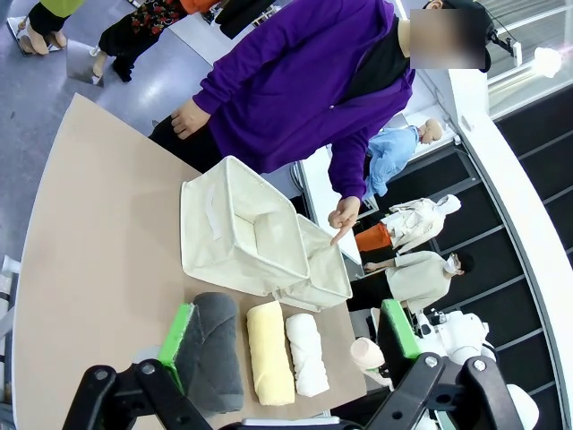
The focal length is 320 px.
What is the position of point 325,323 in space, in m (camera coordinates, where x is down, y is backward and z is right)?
(0.346, -1.047, 0.134)

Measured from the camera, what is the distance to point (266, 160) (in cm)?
90.5

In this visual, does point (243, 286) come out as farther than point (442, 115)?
No

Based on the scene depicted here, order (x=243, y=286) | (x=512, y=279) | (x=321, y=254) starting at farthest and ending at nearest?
(x=512, y=279) > (x=321, y=254) > (x=243, y=286)

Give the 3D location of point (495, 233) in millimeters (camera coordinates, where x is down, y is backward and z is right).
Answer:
(183, -3961, 2998)

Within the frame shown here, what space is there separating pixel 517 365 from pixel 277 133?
4.42 meters

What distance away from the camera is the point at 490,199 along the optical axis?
4059mm

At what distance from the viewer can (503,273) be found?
12.316ft

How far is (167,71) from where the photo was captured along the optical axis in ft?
7.86

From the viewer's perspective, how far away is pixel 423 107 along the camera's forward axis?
155.08 inches

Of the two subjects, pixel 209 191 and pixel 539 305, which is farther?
pixel 539 305

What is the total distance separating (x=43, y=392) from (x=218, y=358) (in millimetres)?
277

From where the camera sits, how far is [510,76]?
356.8cm

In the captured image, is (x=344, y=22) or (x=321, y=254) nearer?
(x=344, y=22)

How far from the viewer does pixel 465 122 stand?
420.4cm

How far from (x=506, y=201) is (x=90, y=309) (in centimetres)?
472.7

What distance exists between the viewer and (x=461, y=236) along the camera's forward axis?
419.7 cm

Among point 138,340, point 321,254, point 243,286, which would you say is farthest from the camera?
point 321,254

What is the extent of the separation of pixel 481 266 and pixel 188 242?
178.27 inches

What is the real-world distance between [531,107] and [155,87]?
16.518 ft

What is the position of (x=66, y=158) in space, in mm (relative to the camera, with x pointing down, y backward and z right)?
(-100, -430, -350)

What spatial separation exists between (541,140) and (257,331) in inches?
196.79

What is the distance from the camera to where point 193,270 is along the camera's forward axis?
0.59 meters
